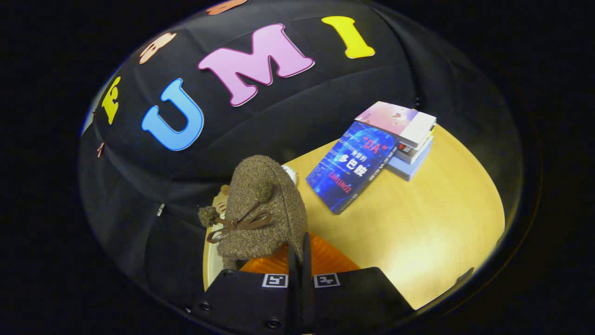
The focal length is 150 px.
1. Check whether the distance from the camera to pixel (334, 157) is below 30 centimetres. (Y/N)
N.
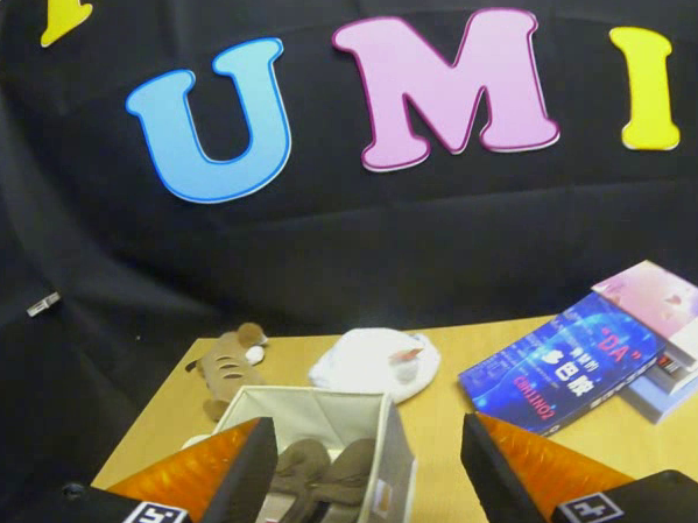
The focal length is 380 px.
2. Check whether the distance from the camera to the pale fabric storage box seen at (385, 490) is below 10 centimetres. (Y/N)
N.
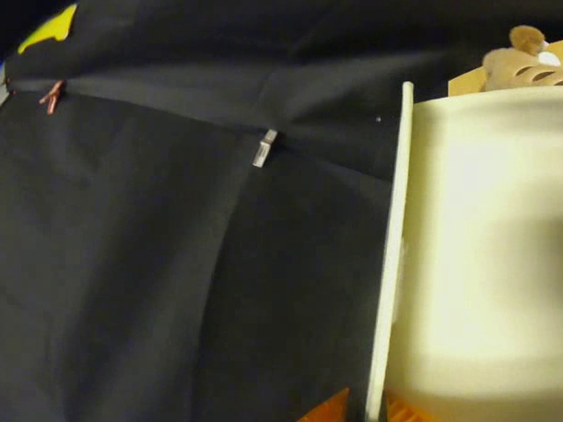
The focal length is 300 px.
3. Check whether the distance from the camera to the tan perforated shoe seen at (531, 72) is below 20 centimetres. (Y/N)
N.
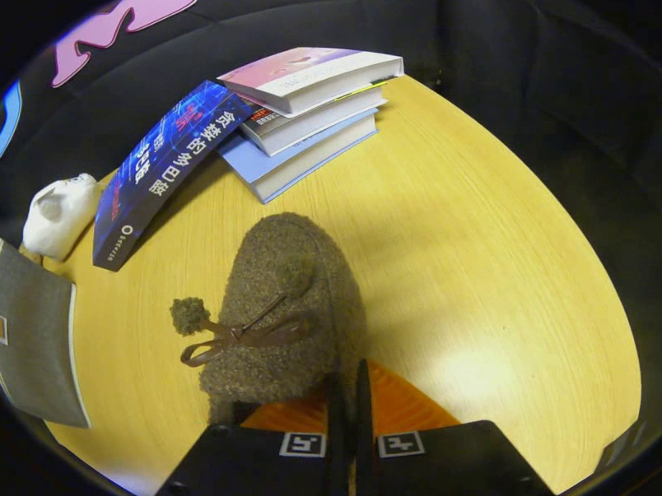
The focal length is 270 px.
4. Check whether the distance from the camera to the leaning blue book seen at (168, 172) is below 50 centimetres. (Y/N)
Y.
